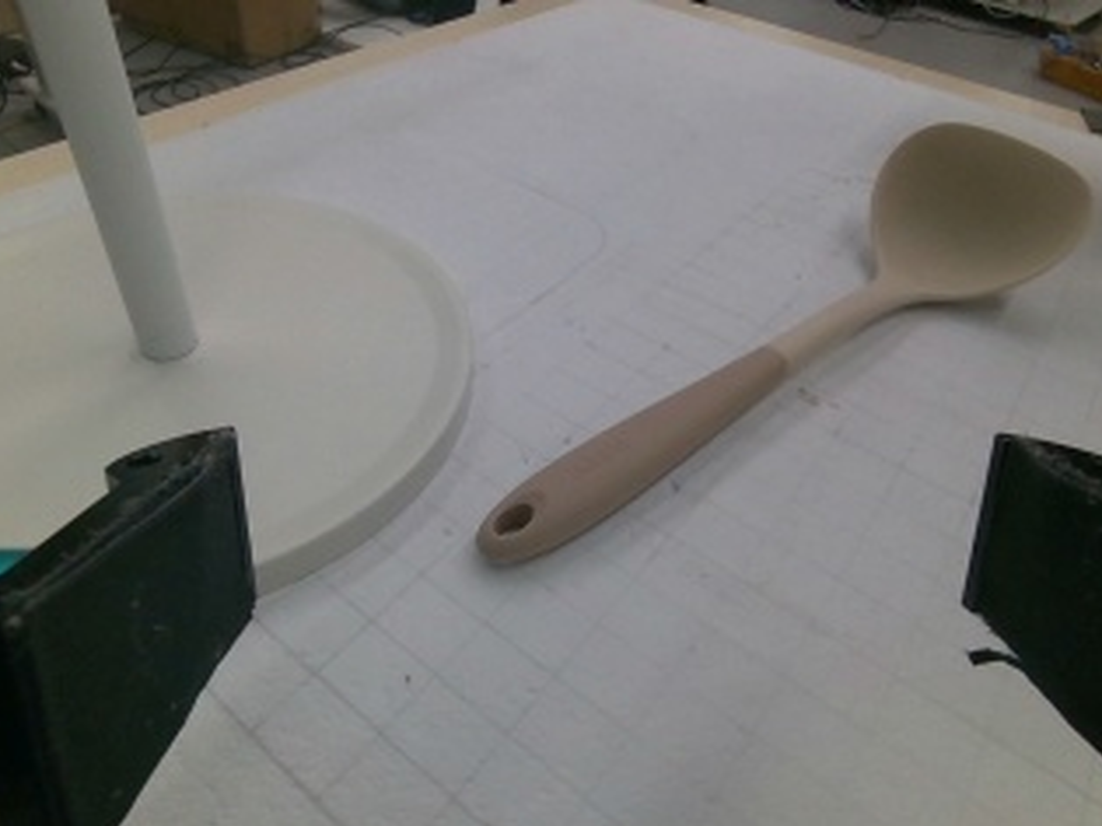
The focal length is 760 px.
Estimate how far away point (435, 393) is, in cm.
25.7
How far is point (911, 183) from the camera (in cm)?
35.1
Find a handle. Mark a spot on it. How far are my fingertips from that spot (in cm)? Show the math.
Where the fingertips would meet: at (596, 470), depth ≈ 11.4 cm
Handle: at (585, 484), depth ≈ 22.7 cm
Forward = object depth - fingertip depth = 22.7 - 11.4 = 11.3 cm
Right of the fingertips ≈ 0.6 cm
Down from the fingertips ≈ 1.2 cm
Distance = sqrt(forward^2 + right^2 + down^2) = sqrt(11.3^2 + 0.6^2 + 1.2^2) = 11.4 cm
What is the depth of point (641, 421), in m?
0.25
